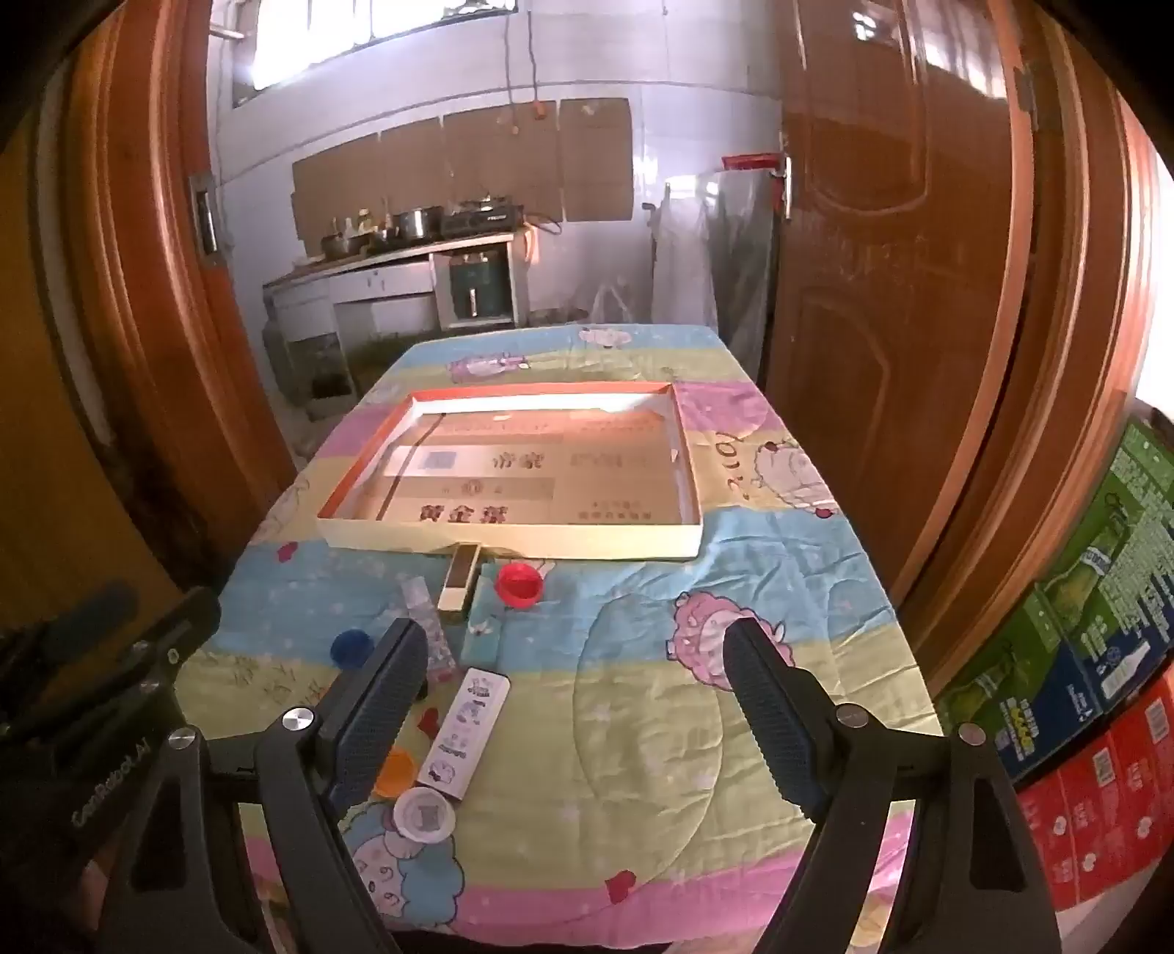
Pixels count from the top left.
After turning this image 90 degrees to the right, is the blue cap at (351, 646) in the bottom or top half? top
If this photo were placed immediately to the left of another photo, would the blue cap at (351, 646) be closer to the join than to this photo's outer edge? no
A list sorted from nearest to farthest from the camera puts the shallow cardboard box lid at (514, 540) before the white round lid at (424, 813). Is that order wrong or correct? wrong
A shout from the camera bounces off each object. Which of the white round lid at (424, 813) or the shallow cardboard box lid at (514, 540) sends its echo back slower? the shallow cardboard box lid
